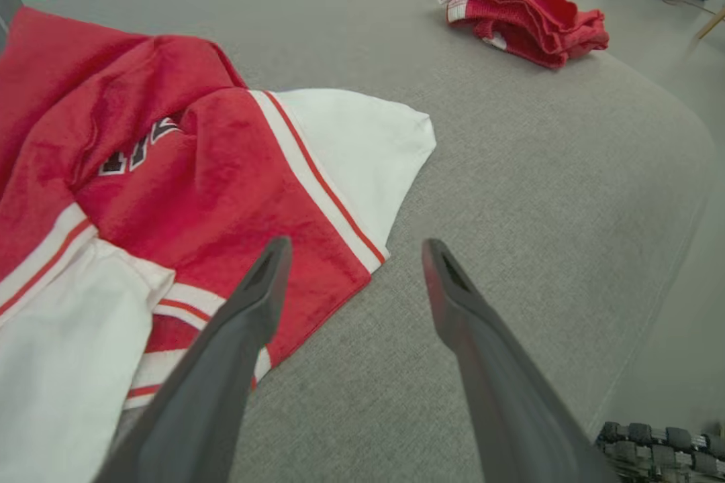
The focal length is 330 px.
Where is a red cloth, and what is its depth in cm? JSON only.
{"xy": [545, 32], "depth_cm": 30.7}
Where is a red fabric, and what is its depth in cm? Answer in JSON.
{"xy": [86, 81], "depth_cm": 15.9}
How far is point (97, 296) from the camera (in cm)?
13.8
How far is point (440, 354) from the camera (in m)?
0.17
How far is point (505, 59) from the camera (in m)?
0.34
